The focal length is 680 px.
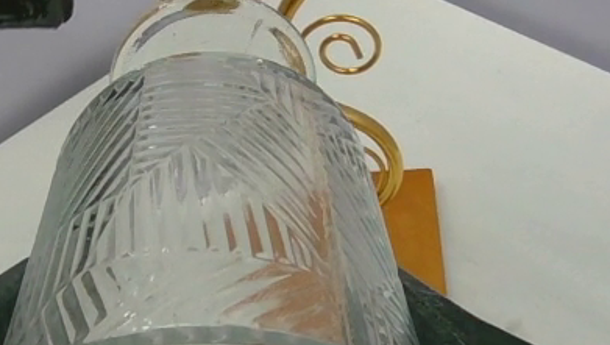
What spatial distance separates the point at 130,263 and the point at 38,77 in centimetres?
65.6

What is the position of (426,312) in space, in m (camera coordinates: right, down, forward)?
(0.020, 0.023, 0.114)

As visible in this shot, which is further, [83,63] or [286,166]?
[83,63]

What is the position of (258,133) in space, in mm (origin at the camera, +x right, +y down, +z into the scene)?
(-8, -6, 112)

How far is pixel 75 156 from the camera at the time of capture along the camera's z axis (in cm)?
11.5

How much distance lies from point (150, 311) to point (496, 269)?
1.500ft

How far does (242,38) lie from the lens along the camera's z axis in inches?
5.66

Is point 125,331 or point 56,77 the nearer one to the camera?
point 125,331

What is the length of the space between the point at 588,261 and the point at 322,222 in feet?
1.480

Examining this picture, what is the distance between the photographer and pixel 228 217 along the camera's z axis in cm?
9.4

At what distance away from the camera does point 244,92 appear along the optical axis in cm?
12.0

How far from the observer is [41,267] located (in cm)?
9.7

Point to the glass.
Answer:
(216,288)

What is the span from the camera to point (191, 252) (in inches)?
3.48

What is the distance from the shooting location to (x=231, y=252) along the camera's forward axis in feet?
0.293

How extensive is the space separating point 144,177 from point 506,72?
584mm

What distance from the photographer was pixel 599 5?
609mm

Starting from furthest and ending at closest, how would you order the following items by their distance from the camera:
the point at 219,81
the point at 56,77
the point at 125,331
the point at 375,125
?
the point at 56,77 > the point at 375,125 > the point at 219,81 > the point at 125,331
